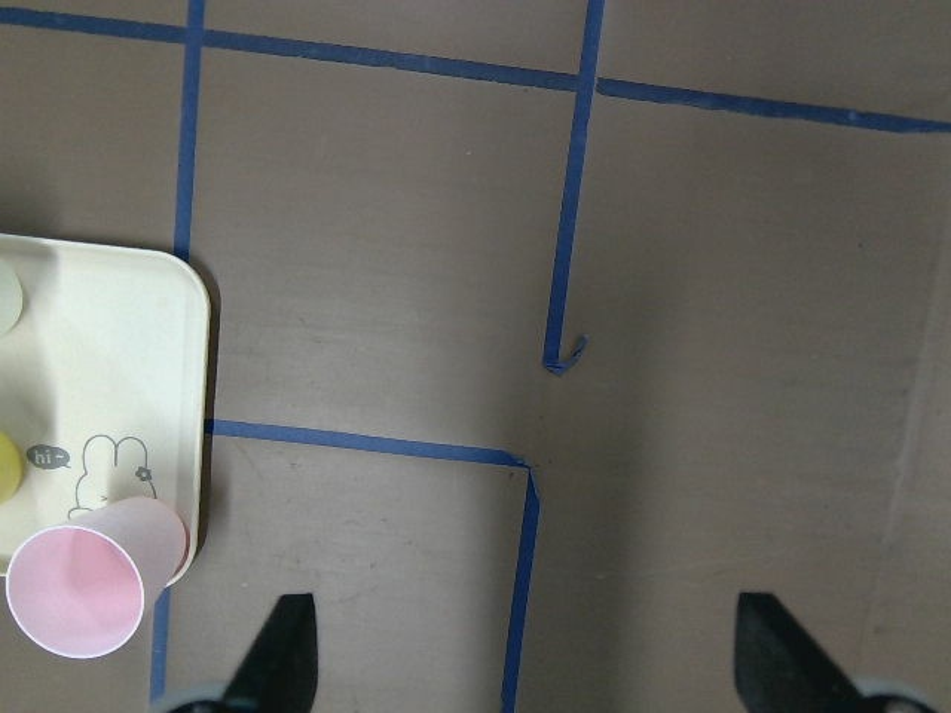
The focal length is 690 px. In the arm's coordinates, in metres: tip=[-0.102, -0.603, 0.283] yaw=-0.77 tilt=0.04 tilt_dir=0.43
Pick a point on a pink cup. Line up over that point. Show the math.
Pink cup: at (83, 580)
Where the gripper would land: (495, 414)
Gap right in the picture: about -0.260 m
Gap up in the picture: about -0.096 m
Picture right, in the arm's axes = (cos(yaw), sin(yaw)) = (cos(-0.77), sin(-0.77)) = (0.718, -0.696)
Picture up, in the arm's axes = (-sin(yaw), cos(yaw)) = (0.696, 0.718)
Move = gap right * picture right + gap up * picture up = -0.260 * (0.718, -0.696) + (-0.096) * (0.696, 0.718) = (-0.253, 0.112) m
New position = tip + move = (-0.102, -0.603) + (-0.253, 0.112) = (-0.355, -0.491) m
Distance to move = sqrt((-0.253)^2 + 0.112^2) = 0.277 m
Lined up before the move (within 0.02 m)? 0.277 >= 0.02, so no
